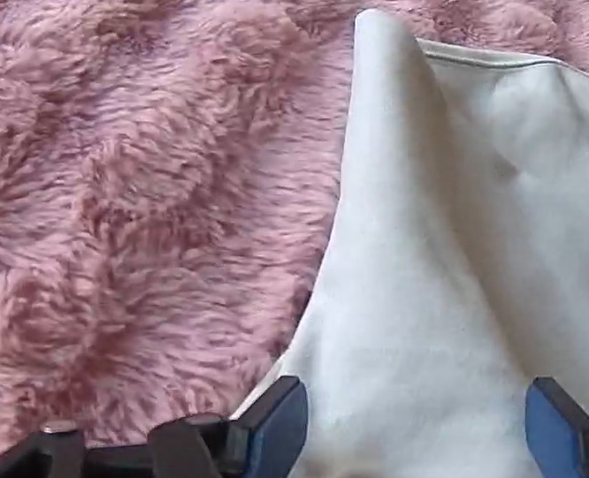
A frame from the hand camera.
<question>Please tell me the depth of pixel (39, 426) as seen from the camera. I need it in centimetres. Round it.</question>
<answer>17 centimetres</answer>
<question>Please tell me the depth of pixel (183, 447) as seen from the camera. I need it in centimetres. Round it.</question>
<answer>9 centimetres</answer>
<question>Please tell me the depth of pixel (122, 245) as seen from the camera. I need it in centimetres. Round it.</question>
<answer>22 centimetres</answer>
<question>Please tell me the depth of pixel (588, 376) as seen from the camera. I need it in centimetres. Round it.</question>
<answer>21 centimetres</answer>
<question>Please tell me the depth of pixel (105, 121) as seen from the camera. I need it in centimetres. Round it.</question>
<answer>24 centimetres</answer>
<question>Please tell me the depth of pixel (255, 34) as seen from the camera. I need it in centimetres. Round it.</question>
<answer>28 centimetres</answer>
